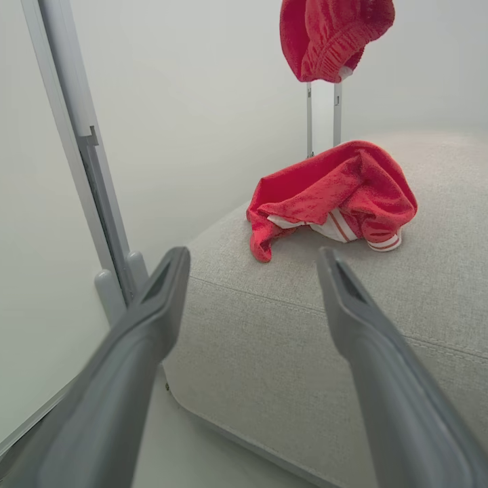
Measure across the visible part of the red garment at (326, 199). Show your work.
Actual size: about 19.2 cm
Endpoints: (248, 207), (411, 192)
Size in the image = sqrt((411 - 248)^2 + (207 - 192)^2) = 164 px
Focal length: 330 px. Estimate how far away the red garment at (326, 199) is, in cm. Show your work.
Distance = focal length * actual size / size in the image = 330 * 19.2 / 164 = 38.6 cm
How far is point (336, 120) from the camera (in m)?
1.353
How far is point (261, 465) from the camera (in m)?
0.519
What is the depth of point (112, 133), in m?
0.618
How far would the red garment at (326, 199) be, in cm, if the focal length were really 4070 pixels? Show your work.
Distance = focal length * actual size / size in the image = 4070 * 19.2 / 164 = 476.5 cm
